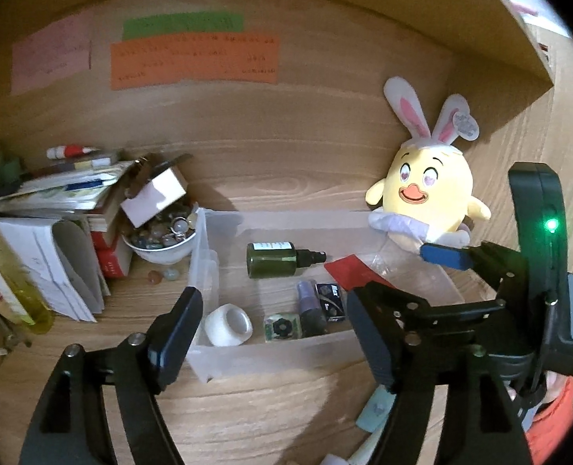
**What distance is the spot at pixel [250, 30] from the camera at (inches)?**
approximately 8.3 in

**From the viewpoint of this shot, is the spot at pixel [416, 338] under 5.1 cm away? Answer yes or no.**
no

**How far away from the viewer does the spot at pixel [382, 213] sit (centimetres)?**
approximately 31.5 cm

